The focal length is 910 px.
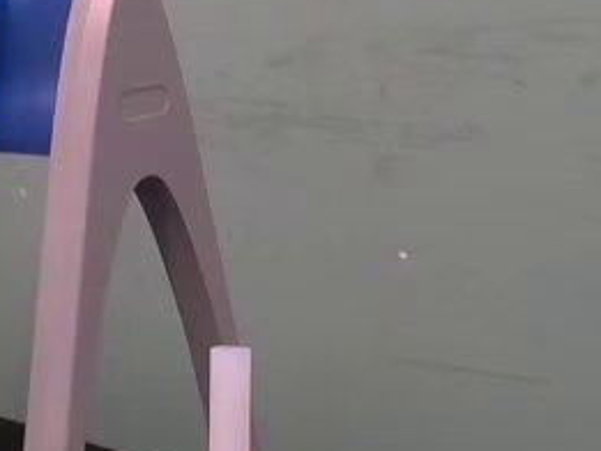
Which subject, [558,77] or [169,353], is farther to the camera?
[169,353]

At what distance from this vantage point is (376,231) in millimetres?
728

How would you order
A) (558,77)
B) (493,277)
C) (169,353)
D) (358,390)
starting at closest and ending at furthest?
(558,77)
(493,277)
(358,390)
(169,353)

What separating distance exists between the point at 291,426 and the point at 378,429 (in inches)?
3.26

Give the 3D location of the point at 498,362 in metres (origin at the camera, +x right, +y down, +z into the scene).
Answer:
(0.146, 0.104, 0.709)

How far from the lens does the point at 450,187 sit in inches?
27.31

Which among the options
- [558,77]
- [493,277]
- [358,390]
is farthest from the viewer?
[358,390]

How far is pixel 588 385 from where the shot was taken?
0.683 meters

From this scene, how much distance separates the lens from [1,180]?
34.77 inches

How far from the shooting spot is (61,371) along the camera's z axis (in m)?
0.316

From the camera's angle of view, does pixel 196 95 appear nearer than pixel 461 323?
No

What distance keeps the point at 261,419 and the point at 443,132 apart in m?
0.309

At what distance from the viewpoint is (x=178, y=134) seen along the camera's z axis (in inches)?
14.01

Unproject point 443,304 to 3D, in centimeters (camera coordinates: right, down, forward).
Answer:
(10.7, 6.1, 71.8)

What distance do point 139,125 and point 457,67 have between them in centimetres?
38.4

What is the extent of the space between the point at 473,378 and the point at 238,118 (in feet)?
0.915

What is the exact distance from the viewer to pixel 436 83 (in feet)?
2.232

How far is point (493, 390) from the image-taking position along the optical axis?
0.716 metres

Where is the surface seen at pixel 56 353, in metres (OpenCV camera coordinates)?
(-0.088, 0.046, 0.318)

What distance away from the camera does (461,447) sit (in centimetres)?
73.9

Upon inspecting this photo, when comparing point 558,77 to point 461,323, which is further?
point 461,323

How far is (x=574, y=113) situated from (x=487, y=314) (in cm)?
16.0

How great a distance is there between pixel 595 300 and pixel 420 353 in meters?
0.139
